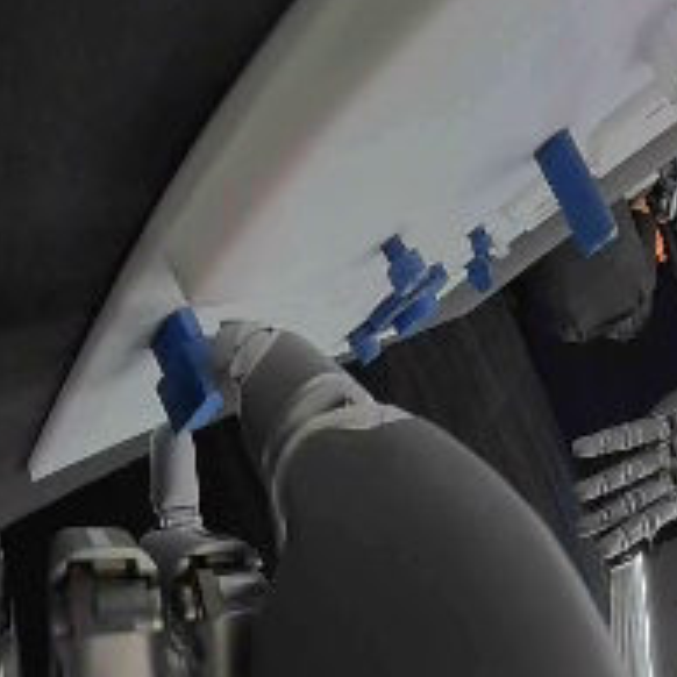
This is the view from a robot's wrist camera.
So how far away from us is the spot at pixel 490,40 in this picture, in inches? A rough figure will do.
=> 3 inches
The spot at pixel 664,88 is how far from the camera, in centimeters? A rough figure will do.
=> 19 centimeters
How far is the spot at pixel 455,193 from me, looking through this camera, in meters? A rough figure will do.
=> 0.16 meters
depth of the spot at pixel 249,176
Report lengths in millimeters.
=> 91 millimeters
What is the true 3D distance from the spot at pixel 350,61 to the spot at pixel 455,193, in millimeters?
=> 90 millimeters
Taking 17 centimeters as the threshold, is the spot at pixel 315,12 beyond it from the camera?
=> no
